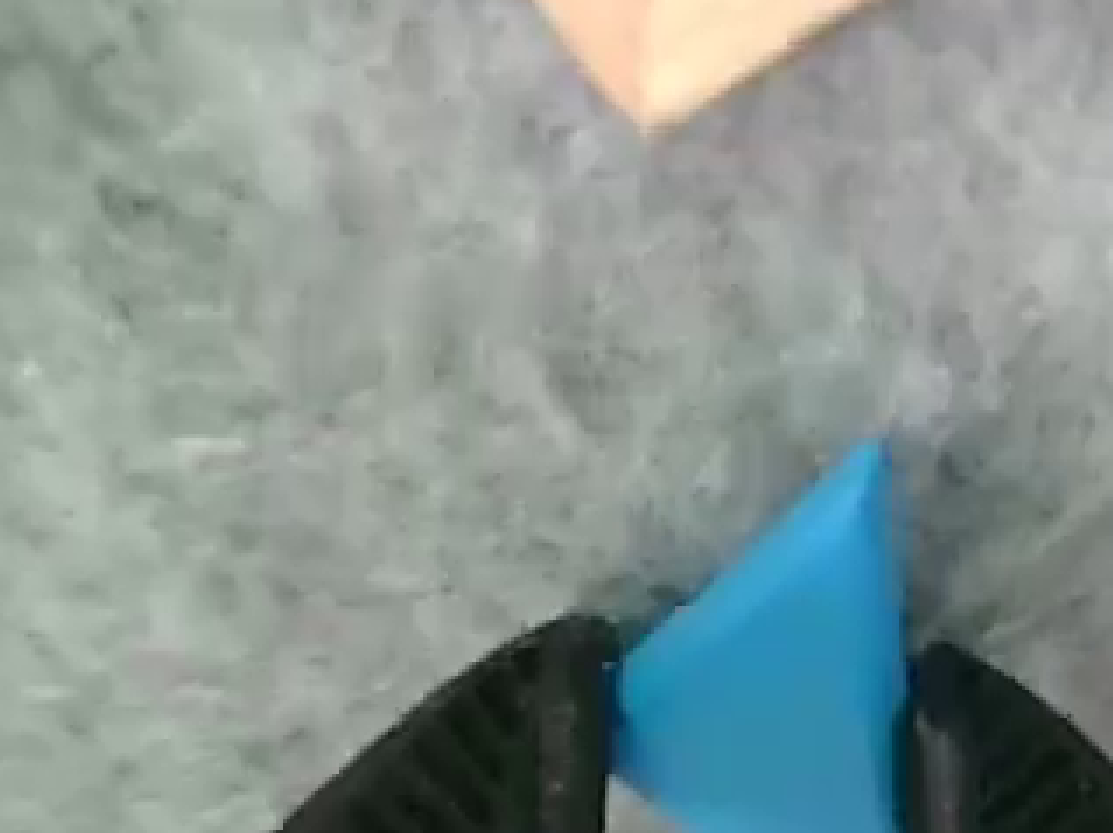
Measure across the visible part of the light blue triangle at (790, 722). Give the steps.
True size ~ 2.2 cm
Edges: (615, 735), (908, 714)
Size in the image = sqrt((908 - 615)**2 + (735 - 714)**2) = 294 px
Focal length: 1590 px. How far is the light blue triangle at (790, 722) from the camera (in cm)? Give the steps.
Distance from the camera = focal length * true size / size in the image = 1590 * 2.2 / 294 = 11.9 cm
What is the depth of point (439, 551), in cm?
12.5
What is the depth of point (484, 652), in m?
0.13
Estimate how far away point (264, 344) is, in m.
0.12
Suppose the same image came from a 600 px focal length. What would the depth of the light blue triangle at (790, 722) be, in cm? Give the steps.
Distance from the camera = focal length * true size / size in the image = 600 * 2.2 / 294 = 4.5 cm
